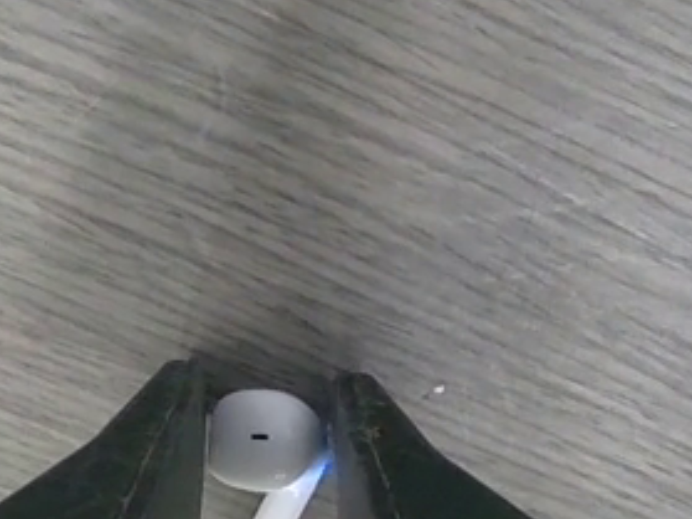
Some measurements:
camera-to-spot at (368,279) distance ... 15 cm
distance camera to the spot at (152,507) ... 9 cm
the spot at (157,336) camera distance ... 15 cm
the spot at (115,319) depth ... 15 cm
